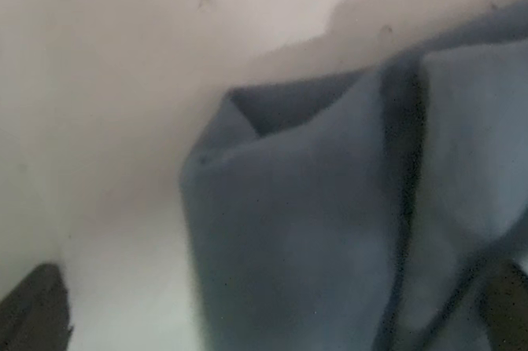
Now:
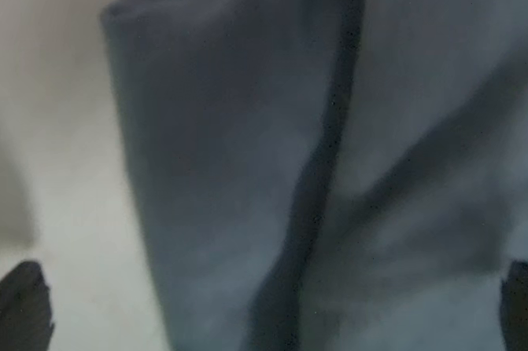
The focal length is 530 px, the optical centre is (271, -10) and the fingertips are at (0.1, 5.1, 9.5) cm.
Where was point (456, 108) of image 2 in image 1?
[512, 224]
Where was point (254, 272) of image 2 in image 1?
out of view
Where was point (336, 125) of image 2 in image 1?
[402, 252]
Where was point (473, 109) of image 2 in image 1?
[527, 224]
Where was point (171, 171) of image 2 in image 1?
[255, 314]
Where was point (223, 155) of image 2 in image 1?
[309, 296]
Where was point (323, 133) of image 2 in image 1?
[393, 265]
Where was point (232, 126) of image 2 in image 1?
[318, 265]
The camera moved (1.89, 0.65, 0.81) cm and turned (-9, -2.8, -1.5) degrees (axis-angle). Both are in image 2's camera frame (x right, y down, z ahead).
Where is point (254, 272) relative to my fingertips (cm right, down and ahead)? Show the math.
In image 1: out of view, so can't triangulate
Estimated depth ≈ 10.0 cm
Right of the camera ≈ -0.3 cm
Down from the camera ≈ 5.0 cm
From the fingertips = (right, down, depth) - fingertips = (-0.3, 5.0, 10.0) - (0.1, 5.1, 9.5) = (-0.4, -0.1, 0.5) cm
Between the fingers? yes
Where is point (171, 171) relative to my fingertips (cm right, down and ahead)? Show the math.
In image 1: (255, 314)
Lens distortion: small
Corrected for the turn = (255, 314) rotated by (9, 2.8, 1.5) degrees = (274, 209)
Shift in x = 274 - 171 = 103 px
Pixels from centre = 274 - 271 = 3 px
Depth = (focal length × move right - pixels from centre × move ahead) / shift = (530 × 1.89 - 3 × 0.81) / 103 = (1001.7 - 2.43) / 103 = 999.27 / 103 = 9.7 cm
Right of the camera ≈ -1.8 cm
Down from the camera ≈ 3.1 cm
From the fingertips = (right, down, depth) - fingertips = (-1.8, 3.1, 9.7) - (0.1, 5.1, 9.5) = (-1.9, -2.0, 0.2) cm
Between the fingers? maybe
